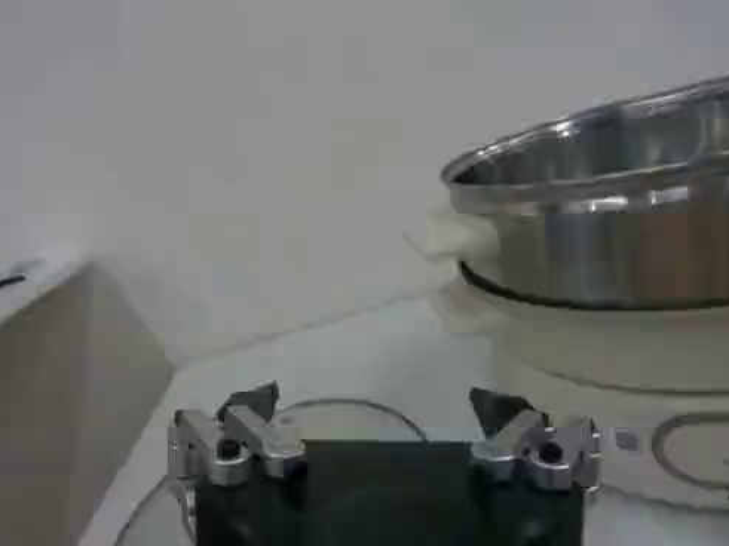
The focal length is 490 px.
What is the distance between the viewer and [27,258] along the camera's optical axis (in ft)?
2.363

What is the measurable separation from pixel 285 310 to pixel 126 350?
0.268m

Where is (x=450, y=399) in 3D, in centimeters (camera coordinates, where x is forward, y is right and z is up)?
(49.4, 8.6, -12.8)

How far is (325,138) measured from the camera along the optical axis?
0.685m

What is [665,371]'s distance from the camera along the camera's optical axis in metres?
0.264

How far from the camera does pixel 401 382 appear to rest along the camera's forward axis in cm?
55.0

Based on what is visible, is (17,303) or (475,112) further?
(475,112)

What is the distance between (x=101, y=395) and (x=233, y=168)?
447 mm

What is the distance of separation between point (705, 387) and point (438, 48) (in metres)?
0.539

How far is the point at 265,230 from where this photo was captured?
72.3 centimetres

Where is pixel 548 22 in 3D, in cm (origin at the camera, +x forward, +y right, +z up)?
(65.0, 24.3, 33.1)

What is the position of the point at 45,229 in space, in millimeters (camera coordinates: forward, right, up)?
(707, -472, 65)

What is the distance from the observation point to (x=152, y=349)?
2.552ft

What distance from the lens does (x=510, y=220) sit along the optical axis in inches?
11.00

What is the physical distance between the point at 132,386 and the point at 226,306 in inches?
8.66

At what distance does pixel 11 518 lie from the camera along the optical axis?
87.6cm

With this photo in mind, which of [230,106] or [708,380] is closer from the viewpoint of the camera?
[708,380]

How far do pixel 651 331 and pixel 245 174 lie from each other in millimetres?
569

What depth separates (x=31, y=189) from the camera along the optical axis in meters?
0.688

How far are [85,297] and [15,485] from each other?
408 mm

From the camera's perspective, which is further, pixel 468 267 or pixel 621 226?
pixel 468 267

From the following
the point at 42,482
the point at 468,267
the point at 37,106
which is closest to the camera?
the point at 468,267

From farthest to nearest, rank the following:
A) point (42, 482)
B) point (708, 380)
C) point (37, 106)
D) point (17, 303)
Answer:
point (42, 482)
point (37, 106)
point (17, 303)
point (708, 380)
